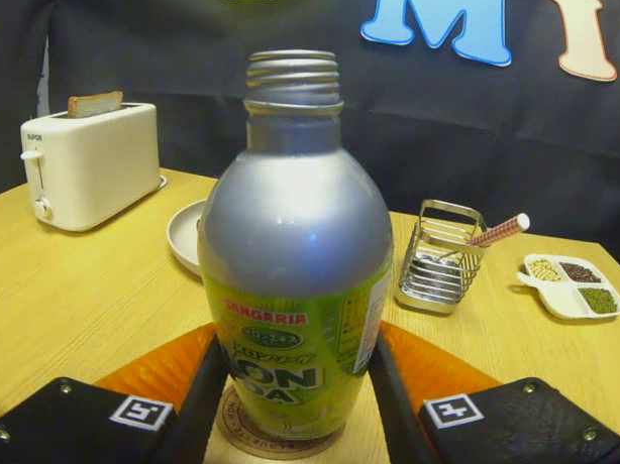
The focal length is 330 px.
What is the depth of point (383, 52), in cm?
57.2
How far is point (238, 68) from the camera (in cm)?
64.3
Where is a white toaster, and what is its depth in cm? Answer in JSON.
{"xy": [89, 155], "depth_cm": 36.5}
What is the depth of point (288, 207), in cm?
8.2
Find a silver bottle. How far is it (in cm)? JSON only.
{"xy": [296, 229], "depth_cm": 8.0}
